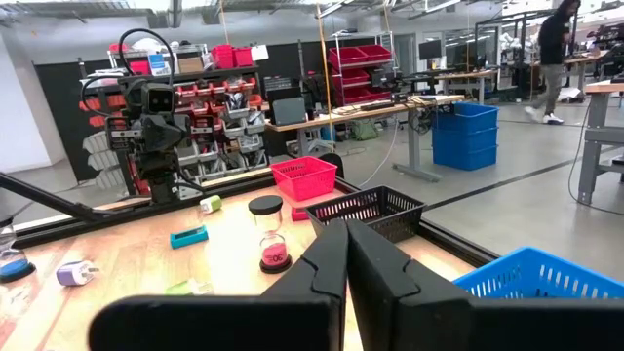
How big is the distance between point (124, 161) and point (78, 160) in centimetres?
148.6

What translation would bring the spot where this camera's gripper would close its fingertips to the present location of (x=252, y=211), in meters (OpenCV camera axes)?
(-0.090, 0.026, 0.297)

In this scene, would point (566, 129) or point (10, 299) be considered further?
point (566, 129)

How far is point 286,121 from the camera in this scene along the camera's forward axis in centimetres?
221.8

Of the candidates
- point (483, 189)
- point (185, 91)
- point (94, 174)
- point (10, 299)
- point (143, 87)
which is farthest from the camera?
point (94, 174)

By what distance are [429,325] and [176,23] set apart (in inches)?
187.68

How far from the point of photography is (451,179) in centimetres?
269.9

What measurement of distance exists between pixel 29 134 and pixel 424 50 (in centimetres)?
508.5

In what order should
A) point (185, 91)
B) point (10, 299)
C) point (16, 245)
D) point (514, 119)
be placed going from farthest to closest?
point (514, 119) > point (185, 91) > point (16, 245) > point (10, 299)

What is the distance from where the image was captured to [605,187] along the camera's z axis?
215.9 cm

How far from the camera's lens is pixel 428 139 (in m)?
3.78

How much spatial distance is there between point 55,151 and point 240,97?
10.877 ft

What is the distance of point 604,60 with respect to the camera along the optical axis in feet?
14.69

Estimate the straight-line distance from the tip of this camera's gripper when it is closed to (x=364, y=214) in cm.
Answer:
42.8

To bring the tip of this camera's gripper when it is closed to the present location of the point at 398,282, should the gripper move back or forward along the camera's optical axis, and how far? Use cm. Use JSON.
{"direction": "back", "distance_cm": 4.6}

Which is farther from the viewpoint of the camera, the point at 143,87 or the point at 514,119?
the point at 514,119

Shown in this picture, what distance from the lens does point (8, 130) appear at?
3.58 m

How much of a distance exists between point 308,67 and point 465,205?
2.82 m

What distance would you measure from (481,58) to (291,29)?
2933 mm

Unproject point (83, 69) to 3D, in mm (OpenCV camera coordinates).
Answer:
(-2199, -1019, 2983)

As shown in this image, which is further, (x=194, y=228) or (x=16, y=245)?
(x=16, y=245)

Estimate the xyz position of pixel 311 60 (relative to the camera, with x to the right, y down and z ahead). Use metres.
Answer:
(-0.030, -1.539, 4.201)

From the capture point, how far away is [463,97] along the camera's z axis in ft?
9.15

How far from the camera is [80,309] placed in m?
0.41

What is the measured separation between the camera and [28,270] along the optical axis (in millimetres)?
510

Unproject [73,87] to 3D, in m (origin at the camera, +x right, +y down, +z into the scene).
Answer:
(-2.356, -0.876, 3.066)

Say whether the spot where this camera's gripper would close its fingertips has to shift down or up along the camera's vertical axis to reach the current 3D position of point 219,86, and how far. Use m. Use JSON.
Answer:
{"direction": "up", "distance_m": 0.615}
